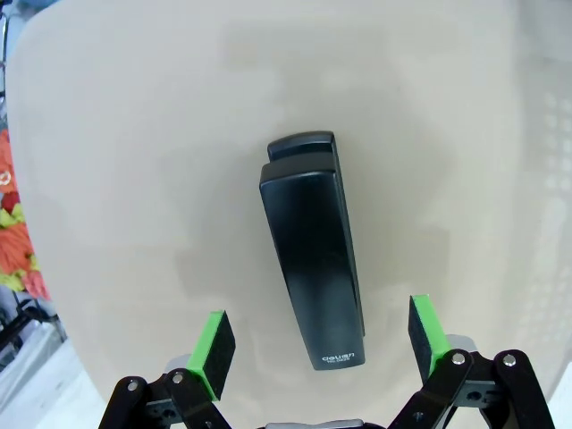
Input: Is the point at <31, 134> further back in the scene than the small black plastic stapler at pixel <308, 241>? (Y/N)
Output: Y
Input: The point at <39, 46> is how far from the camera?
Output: About 146 millimeters
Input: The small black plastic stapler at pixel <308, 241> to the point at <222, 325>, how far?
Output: About 53 millimeters
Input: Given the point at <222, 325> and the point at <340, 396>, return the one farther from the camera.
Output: The point at <340, 396>
